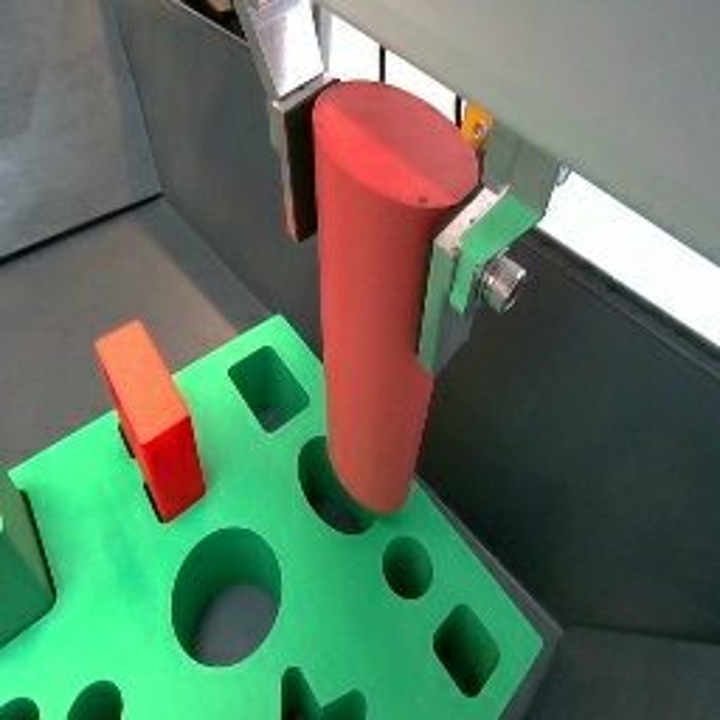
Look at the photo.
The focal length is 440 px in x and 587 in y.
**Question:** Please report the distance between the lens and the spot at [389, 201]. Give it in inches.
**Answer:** 4.5 inches.

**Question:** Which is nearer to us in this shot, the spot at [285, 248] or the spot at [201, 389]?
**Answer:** The spot at [201, 389].

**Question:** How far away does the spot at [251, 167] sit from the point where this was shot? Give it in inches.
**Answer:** 14.7 inches.

